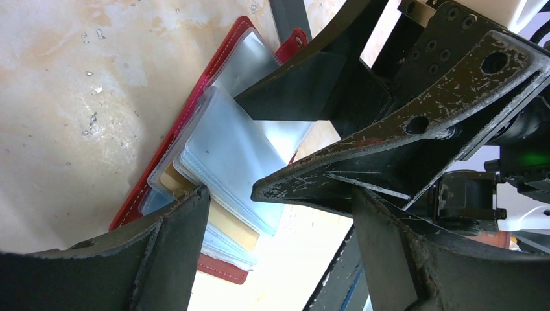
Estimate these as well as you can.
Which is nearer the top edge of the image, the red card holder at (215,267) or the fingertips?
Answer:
the fingertips
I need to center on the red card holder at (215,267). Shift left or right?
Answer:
left
